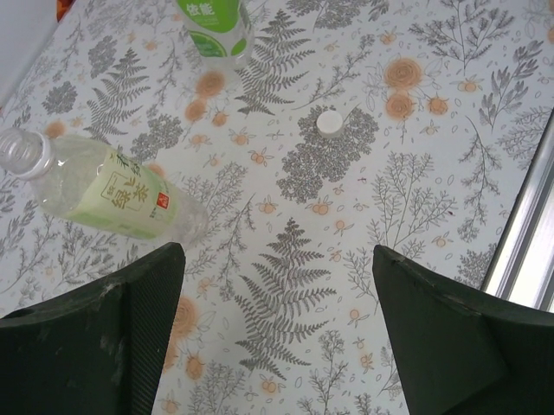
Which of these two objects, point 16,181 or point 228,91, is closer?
point 228,91

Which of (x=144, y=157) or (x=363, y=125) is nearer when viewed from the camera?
(x=363, y=125)

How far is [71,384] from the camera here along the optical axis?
71mm

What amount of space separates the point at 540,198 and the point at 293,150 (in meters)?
0.24

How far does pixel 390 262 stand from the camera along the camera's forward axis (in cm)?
12.6

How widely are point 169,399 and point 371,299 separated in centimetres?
23.1

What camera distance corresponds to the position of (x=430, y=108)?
359 mm

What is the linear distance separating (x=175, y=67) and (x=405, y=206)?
0.36 m

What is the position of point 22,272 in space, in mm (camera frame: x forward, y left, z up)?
(440, 329, -85)

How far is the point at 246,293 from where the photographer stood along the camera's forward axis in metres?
0.36

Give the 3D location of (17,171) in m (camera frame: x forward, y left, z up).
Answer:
(0.204, 0.156, 0.022)

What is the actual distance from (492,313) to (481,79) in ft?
1.20

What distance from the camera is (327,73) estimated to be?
403 millimetres

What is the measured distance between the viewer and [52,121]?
1.649ft

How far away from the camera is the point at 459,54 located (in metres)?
0.37

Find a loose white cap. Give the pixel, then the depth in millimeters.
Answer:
(330, 123), 372 millimeters

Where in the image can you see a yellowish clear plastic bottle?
(112,194)

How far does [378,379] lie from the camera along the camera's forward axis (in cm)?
30.4

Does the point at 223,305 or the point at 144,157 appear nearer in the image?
the point at 223,305
